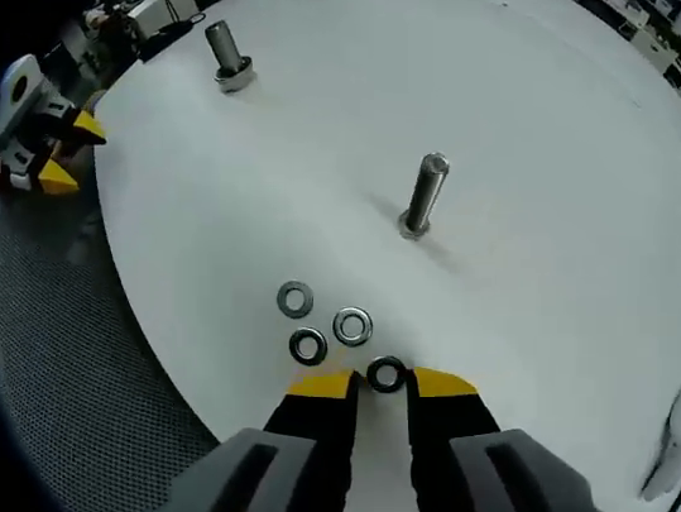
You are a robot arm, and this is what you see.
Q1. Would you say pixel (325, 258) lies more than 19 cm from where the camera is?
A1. nope

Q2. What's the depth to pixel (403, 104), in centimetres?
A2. 16.4 cm

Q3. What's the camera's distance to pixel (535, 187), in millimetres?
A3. 136 mm

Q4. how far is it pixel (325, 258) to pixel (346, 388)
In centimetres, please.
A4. 7.3 cm

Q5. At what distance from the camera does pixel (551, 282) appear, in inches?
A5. 4.7 in

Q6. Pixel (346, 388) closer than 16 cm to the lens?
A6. yep

